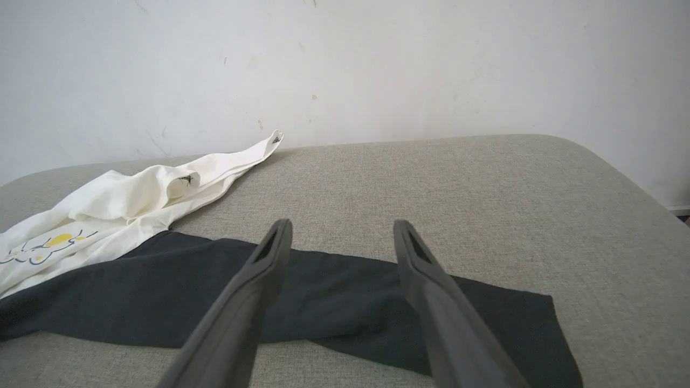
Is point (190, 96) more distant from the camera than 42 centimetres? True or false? True.
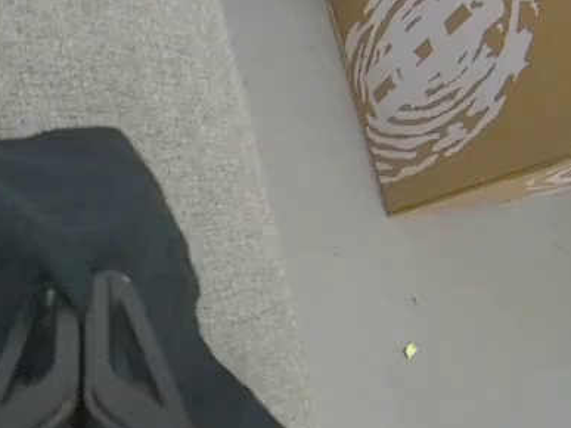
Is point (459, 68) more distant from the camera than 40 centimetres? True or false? True.
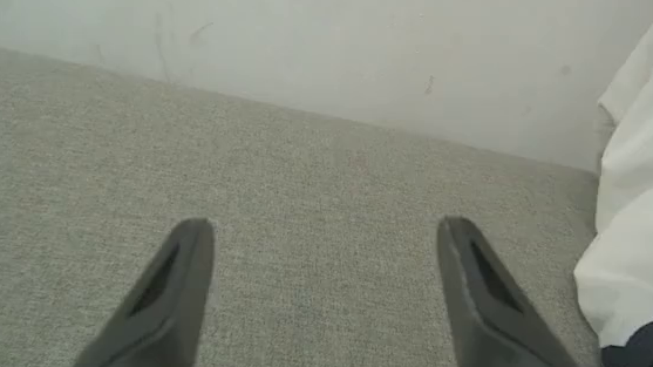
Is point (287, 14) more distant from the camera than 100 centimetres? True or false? False.
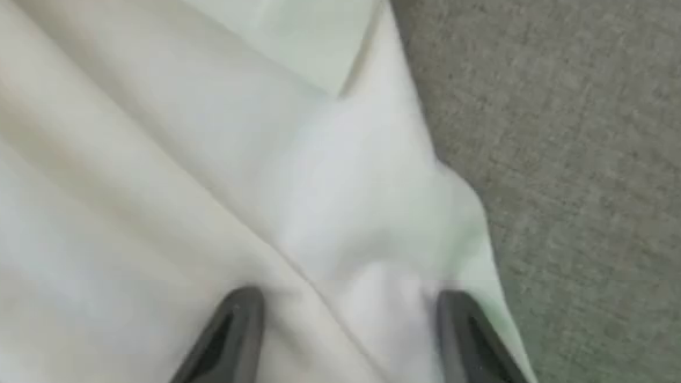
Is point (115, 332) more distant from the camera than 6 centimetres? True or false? True.
